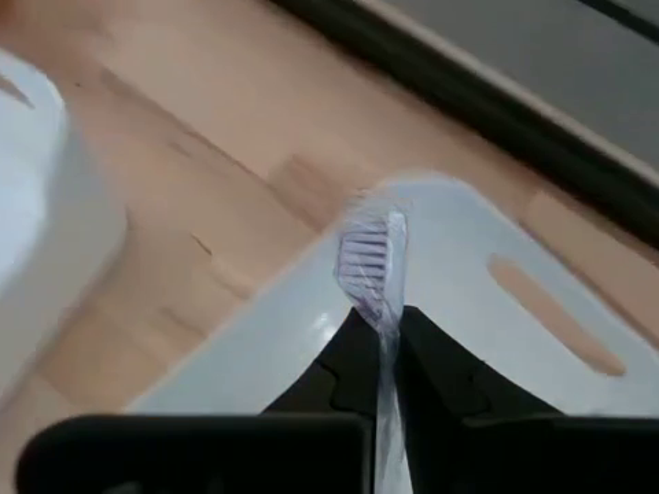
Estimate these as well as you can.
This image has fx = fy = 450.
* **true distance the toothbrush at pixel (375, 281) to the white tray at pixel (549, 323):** 0.15 metres
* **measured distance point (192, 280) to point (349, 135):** 0.11 metres
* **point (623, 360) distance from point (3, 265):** 0.30 metres
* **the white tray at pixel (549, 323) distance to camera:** 0.21 metres
